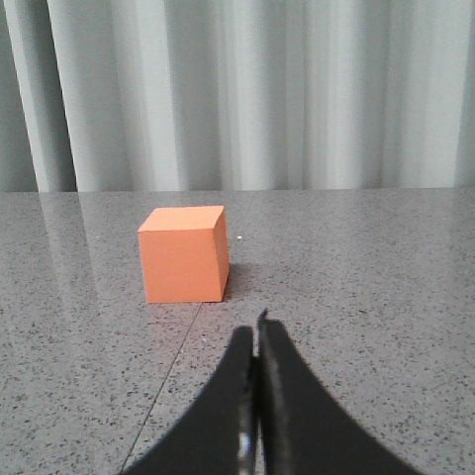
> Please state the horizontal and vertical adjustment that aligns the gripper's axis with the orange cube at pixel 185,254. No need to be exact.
2 in to the left and 3 in down
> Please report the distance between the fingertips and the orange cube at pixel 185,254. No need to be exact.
10 in
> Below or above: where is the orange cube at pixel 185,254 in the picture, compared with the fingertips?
above
